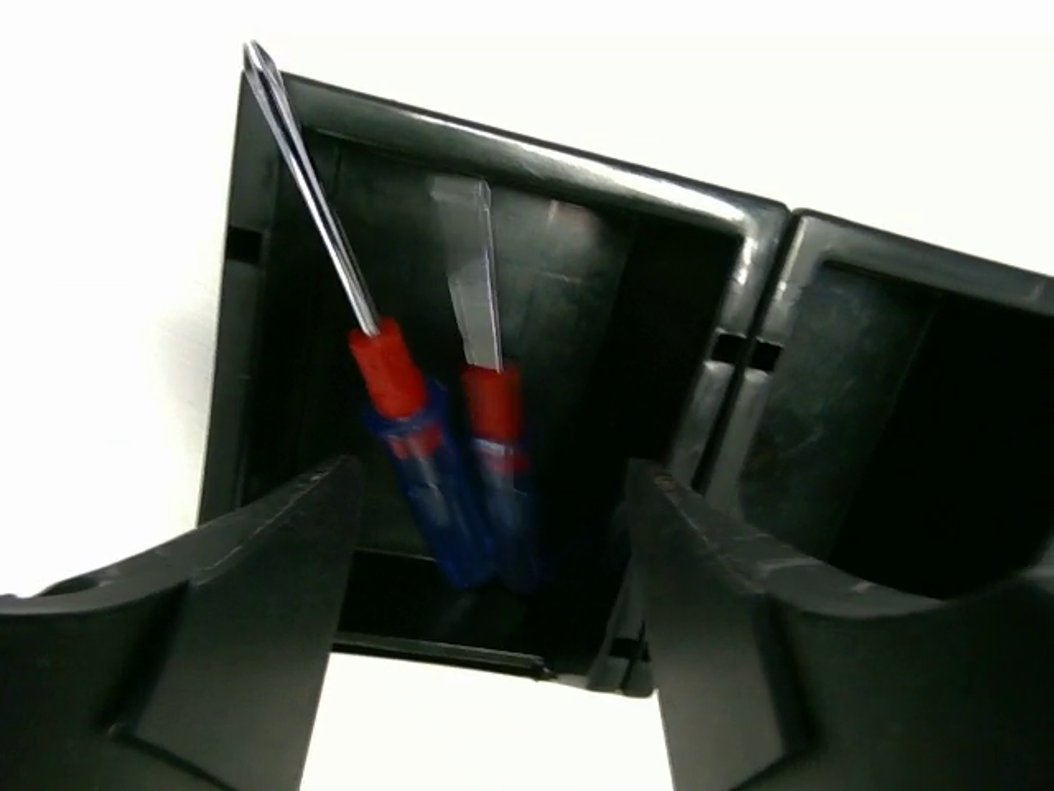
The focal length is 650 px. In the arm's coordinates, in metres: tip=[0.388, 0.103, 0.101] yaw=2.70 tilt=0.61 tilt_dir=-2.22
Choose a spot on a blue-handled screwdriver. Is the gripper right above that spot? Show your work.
Blue-handled screwdriver: pixel (407, 412)
Going straight down, the gripper lands at: (476, 413)
Offset right in the image ≈ -0.020 m
Offset up in the image ≈ 0.005 m
Image right, in the arm's axes = (cos(yaw), sin(yaw)) = (cos(2.70), sin(2.70)) = (-0.904, 0.427)
Image up, in the arm's axes = (-sin(yaw), cos(yaw)) = (-0.427, -0.904)
Move = offset right · image right + offset up · image up = -0.020 · (-0.904, 0.427) + 0.005 · (-0.427, -0.904) = (0.016, -0.013) m
Goal = tip + move = (0.388, 0.103) + (0.016, -0.013) = (0.404, 0.090) m
Length of the move = √(0.016² + (-0.013)²) = 0.021 m
Lined up (within 0.02 m)? 0.021 ≥ 0.02, so no
